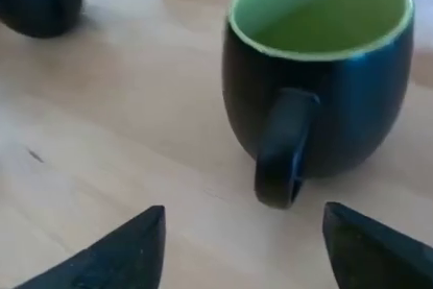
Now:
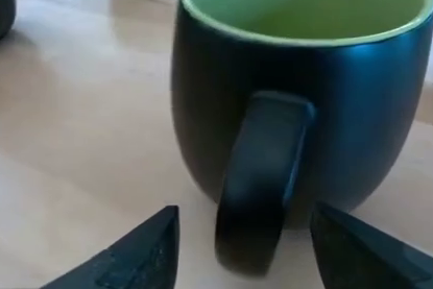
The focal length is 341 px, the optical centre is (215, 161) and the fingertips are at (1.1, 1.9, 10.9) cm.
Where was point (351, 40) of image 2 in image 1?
[348, 52]
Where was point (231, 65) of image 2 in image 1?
[263, 68]
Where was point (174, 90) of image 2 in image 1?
[224, 78]
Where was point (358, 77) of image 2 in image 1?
[352, 79]
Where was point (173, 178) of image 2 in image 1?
[226, 142]
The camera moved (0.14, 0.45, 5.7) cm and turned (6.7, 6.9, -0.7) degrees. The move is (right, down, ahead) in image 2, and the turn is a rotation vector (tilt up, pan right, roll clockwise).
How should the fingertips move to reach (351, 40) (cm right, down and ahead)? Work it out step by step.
Match in image 1: (348, 52)
Lens distortion: small
Without the rotation = (348, 52) rotated by (-6.7, -6.9, 0.7) degrees = (300, 99)
Shift in y = 99 - 40 = 59 px
Pixels from centre = 99 - 161 = -62 px
Depth = (focal length · move down - pixels from centre · move ahead) / shift = (341 · 0.45 - (-62) · 5.7) / 59 = (153.45 - (-353.4)) / 59 = 506.85 / 59 = 8.6 cm
Right of the camera = (x - centre x) · depth / focal length = (351 - 215) · 8.6 / 341 = 3.4 cm
Down from the camera = (y - centre y) · depth / focal length = (40 - 161) · 8.6 / 341 = -3.1 cm
Offset = (right, down, depth) - fingertips = (3.4, -3.1, 8.6) - (1.1, 1.9, 10.9) = (2.3, -5.0, -2.3) cm
Would closing now pinch that exact spot? no
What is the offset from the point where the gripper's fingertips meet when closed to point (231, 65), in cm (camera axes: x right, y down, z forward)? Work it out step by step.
Match in image 1: (263, 68)
Lens distortion: small
Without the rotation = (263, 68) rotated by (-6.7, -6.9, 0.7) degrees = (222, 111)
Shift in y = 111 - 65 = 46 px
Pixels from centre = 111 - 161 = -50 px
Depth = (focal length · move down - pixels from centre · move ahead) / shift = (341 · 0.45 - (-50) · 5.7) / 46 = (153.45 - (-285)) / 46 = 438.45 / 46 = 9.5 cm
Right of the camera = (x - centre x) · depth / focal length = (231 - 215) · 9.5 / 341 = 0.4 cm
Down from the camera = (y - centre y) · depth / focal length = (65 - 161) · 9.5 / 341 = -2.7 cm
Offset = (right, down, depth) - fingertips = (0.4, -2.7, 9.5) - (1.1, 1.9, 10.9) = (-0.7, -4.6, -1.4) cm
Would closing now pinch that exact spot? no
